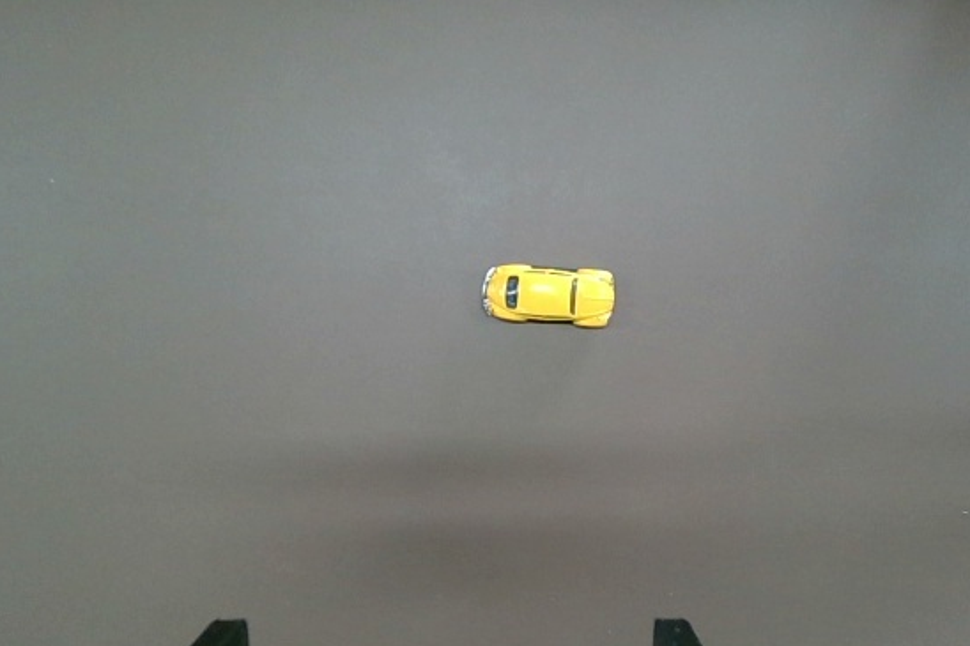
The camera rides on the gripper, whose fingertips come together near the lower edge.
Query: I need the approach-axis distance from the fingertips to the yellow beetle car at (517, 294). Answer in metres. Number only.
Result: 0.403
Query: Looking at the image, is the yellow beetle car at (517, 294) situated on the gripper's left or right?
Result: right
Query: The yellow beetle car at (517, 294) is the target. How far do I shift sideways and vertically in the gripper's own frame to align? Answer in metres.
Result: 0.026 to the right, 0.092 up
